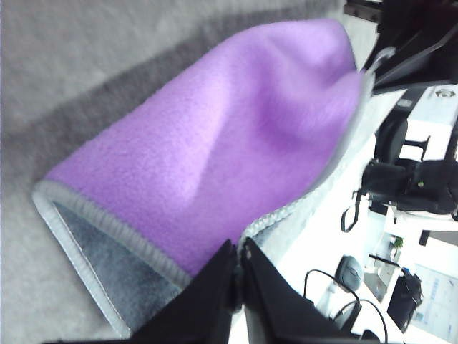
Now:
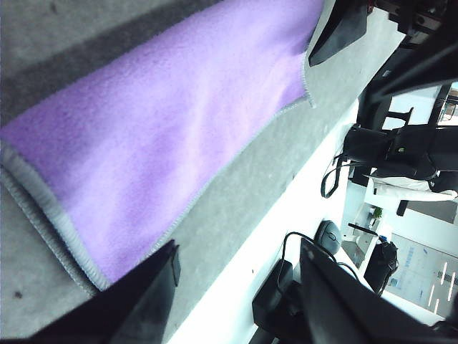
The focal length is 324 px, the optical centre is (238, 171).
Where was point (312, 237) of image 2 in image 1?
[333, 273]
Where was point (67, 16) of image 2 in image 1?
[116, 91]
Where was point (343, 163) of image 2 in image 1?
[362, 198]
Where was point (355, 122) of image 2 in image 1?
[372, 156]
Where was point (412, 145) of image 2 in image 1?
[431, 179]
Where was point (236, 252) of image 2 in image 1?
hidden
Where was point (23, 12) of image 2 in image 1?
[80, 91]
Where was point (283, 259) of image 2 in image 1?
[305, 297]
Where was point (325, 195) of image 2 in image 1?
[346, 229]
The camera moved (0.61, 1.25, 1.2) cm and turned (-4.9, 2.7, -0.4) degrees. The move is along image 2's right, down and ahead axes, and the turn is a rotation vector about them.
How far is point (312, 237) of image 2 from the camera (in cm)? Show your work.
Same point in image 1: (333, 273)
Lens distortion: small
Corrected for the turn = (333, 273) rotated by (4.9, -2.7, 0.4) degrees = (314, 243)
Disparity in y = 243 - 237 = 6 px, too small to triangulate
Estimated depth ≈ 59.0 cm
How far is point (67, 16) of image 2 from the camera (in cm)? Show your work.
Same point in image 1: (116, 91)
Lens distortion: small
Corrected for the turn = (116, 91) rotated by (4.9, -2.7, 0.4) degrees = (95, 58)
Disparity in y = 58 - 16 = 42 px
Pixels from centre = 58 - 171 = -113 px
Depth = (focal length × move down - pixels from centre × move ahead) / disparity = (324 × 1.25 - (-113) × 1.2) / 42 = (405 - (-135.6)) / 42 = 540.6 / 42 = 12.9 cm
